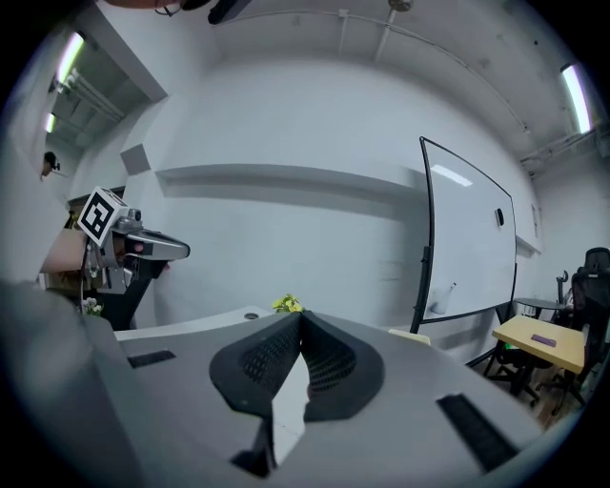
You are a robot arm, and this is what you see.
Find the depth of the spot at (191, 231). 0.793 m
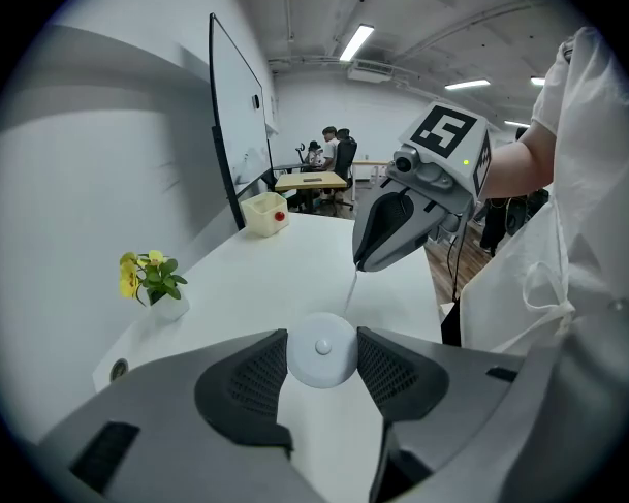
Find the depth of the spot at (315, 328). 0.099 m
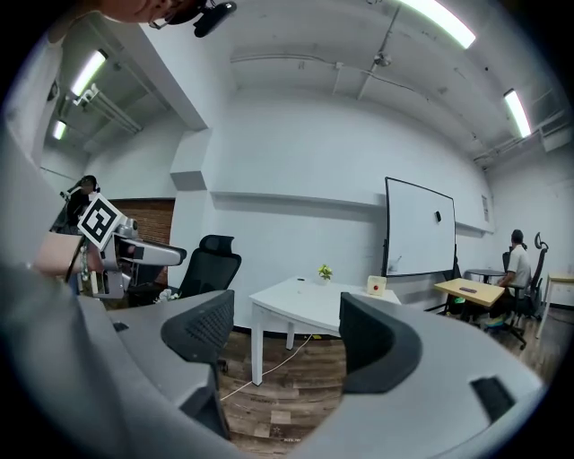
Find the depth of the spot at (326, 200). 1.243 m
